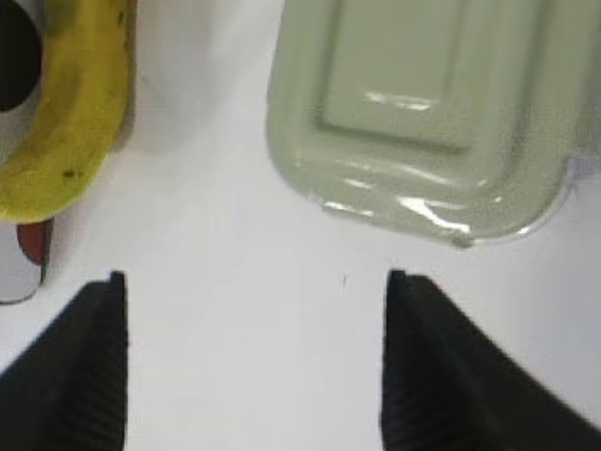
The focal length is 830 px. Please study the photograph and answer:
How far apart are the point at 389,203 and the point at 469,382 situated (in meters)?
0.166

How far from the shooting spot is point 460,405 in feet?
0.284

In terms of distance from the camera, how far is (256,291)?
1.168 feet

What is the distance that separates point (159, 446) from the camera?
39.0 centimetres

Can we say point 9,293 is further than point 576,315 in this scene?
Yes

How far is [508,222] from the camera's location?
238 mm

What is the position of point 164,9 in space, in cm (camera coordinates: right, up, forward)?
(-6.3, 10.0, 37.8)

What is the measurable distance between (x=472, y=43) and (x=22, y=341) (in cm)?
30.2

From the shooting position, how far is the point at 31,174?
13.49 inches

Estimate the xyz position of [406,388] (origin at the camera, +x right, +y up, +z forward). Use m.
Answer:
(0.013, -0.020, 0.107)

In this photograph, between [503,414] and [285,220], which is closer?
[503,414]

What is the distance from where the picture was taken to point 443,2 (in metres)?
0.242

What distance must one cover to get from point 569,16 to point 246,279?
18.2 cm

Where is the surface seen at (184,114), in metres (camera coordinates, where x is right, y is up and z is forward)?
(-0.052, 0.050, 0.374)

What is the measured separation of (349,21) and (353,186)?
0.170 feet

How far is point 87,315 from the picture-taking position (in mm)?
102

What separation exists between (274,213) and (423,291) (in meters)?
0.240

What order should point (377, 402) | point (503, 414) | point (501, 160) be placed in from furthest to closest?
1. point (377, 402)
2. point (501, 160)
3. point (503, 414)

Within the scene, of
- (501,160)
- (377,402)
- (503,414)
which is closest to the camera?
(503,414)

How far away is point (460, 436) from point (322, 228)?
0.252 meters

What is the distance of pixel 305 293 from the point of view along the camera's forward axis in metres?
0.343

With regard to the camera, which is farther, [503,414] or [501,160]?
[501,160]

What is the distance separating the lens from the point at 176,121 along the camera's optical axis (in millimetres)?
377
